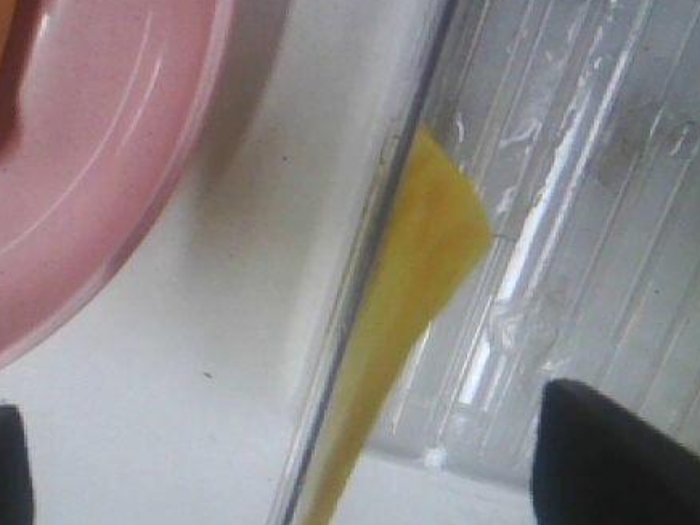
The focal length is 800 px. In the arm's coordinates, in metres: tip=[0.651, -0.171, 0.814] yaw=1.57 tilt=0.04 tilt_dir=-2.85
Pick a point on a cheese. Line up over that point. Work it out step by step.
Cheese: pixel (398, 321)
Going straight down, the gripper lands at: (266, 286)
Error right in the picture ≈ 0.016 m
Error up in the picture ≈ 0.025 m, after correcting for the viewing angle (in raw pixels, the point is below the landing spot)
Picture right, in the arm's axes = (cos(yaw), sin(yaw)) = (cos(1.57), sin(1.57)) = (0.001, 1.000)
Picture up, in the arm's axes = (-sin(yaw), cos(yaw)) = (-1.000, 0.001)
Move = error right × picture right + error up × picture up = 0.016 × (0.001, 1.000) + 0.025 × (-1.000, 0.001) = (-0.025, 0.016) m
Goal = tip + move = (0.651, -0.171) + (-0.025, 0.016) = (0.626, -0.155) m
Length of the move = √((-0.025)² + 0.016²) = 0.030 m
Lined up already (within 0.02 m)? 0.030 ≥ 0.02, so no
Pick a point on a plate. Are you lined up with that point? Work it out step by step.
Plate: pixel (76, 177)
Going straight down, the gripper lands at: (266, 286)
Error right in the picture ≈ -0.041 m
Error up in the picture ≈ 0.027 m
Picture right, in the arm's axes = (cos(yaw), sin(yaw)) = (cos(1.57), sin(1.57)) = (0.001, 1.000)
Picture up, in the arm's axes = (-sin(yaw), cos(yaw)) = (-1.000, 0.001)
Move = error right × picture right + error up × picture up = -0.041 × (0.001, 1.000) + 0.027 × (-1.000, 0.001) = (-0.027, -0.041) m
Goal = tip + move = (0.651, -0.171) + (-0.027, -0.041) = (0.624, -0.212) m
Length of the move = √((-0.027)² + (-0.041)²) = 0.049 m
Lined up (within 0.02 m)? 0.049 ≥ 0.02, so no
